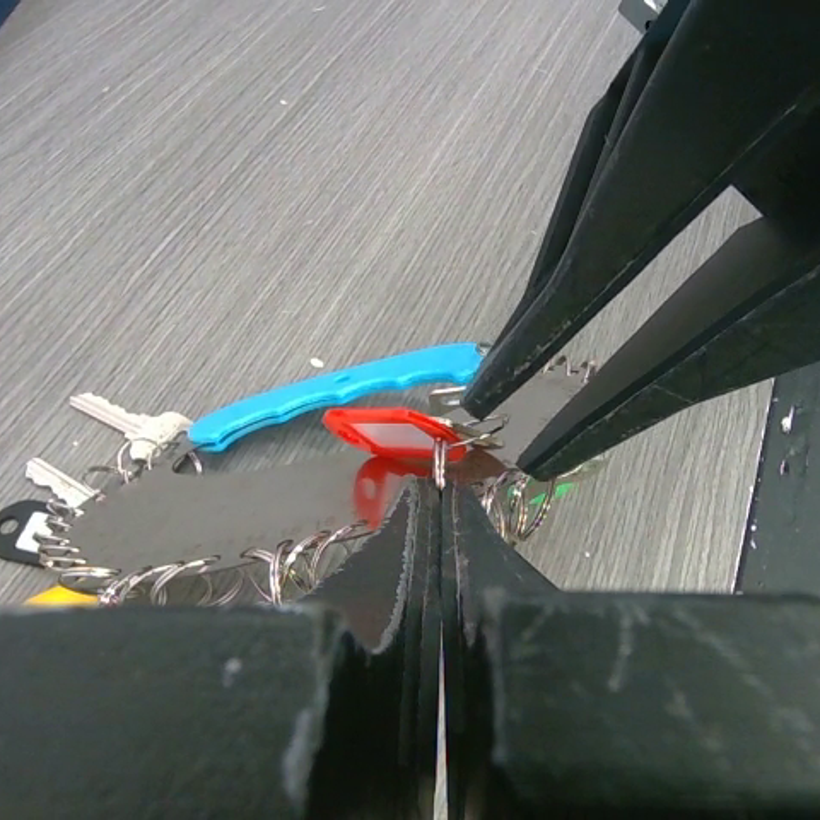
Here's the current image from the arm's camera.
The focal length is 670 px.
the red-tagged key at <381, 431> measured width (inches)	0.5
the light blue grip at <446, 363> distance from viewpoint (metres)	0.266
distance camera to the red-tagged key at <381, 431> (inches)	6.7
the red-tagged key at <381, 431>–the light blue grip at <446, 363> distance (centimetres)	9.9
